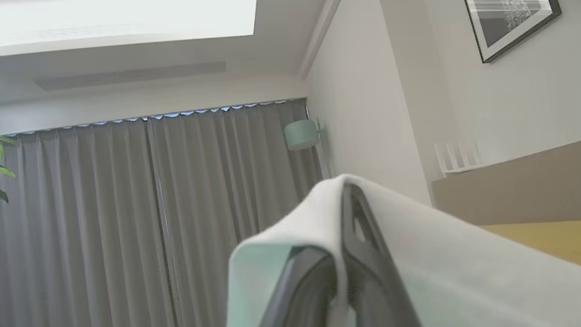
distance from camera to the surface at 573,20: 45.1 inches
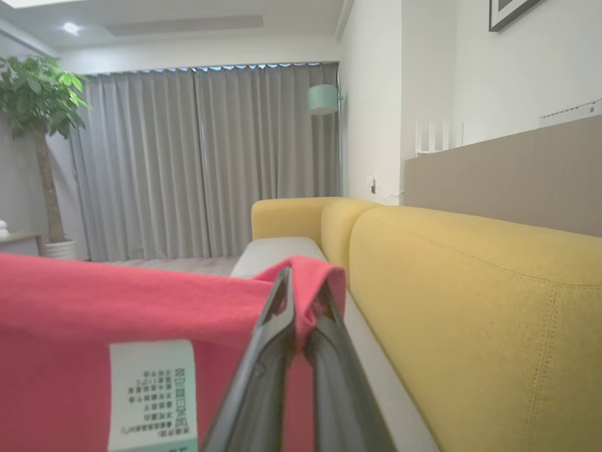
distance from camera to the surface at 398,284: 30.7 inches
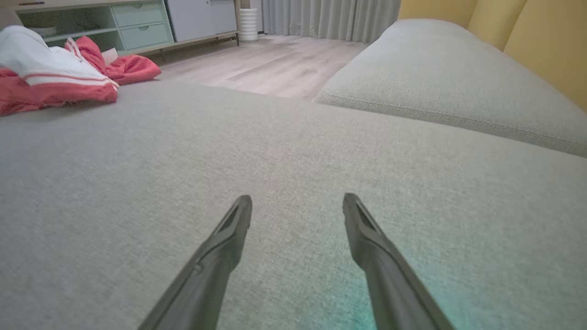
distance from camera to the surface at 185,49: 101.0 inches
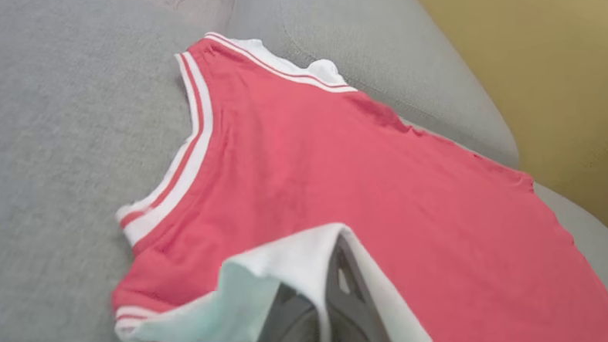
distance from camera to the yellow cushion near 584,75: 28.9 inches
